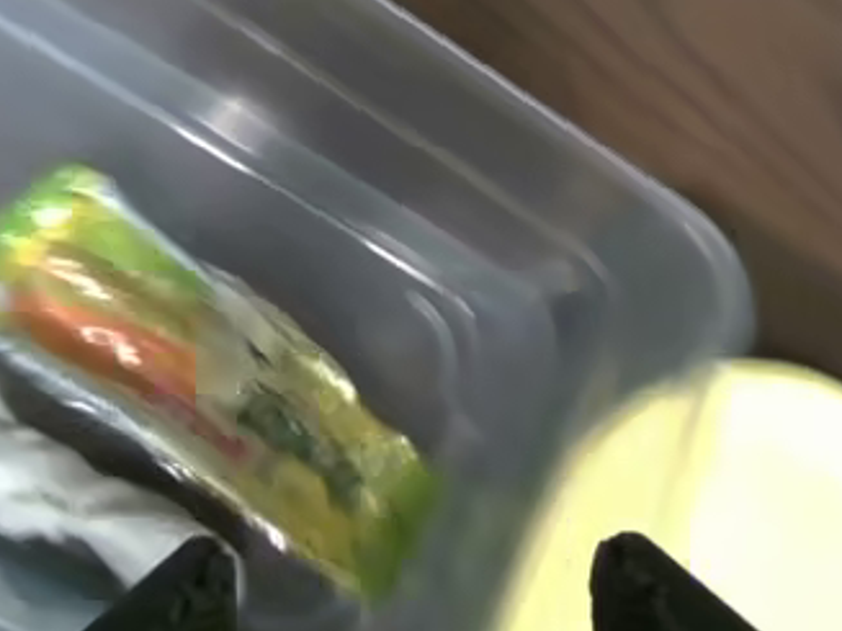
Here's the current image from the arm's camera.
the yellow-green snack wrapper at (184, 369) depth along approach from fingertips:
11.3 centimeters.
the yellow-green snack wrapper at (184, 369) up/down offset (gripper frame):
Down 4.3 centimeters.
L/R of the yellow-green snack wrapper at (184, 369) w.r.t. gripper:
Left.
